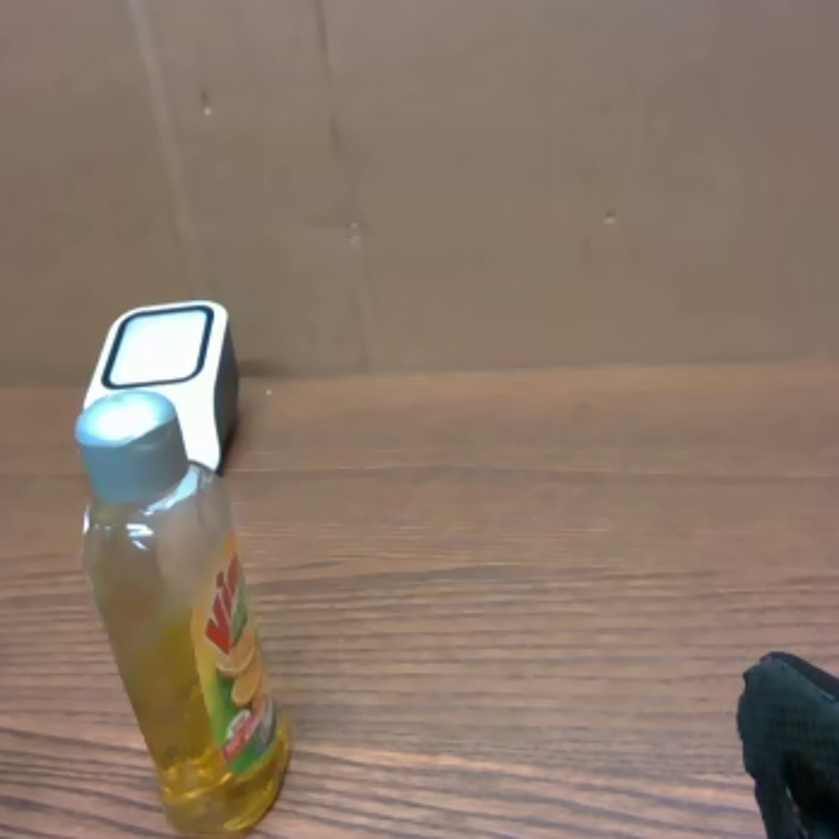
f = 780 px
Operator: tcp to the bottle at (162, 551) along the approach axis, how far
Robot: 12.8 cm.
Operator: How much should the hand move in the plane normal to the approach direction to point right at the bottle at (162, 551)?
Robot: 6.5 cm left, 7.1 cm down.
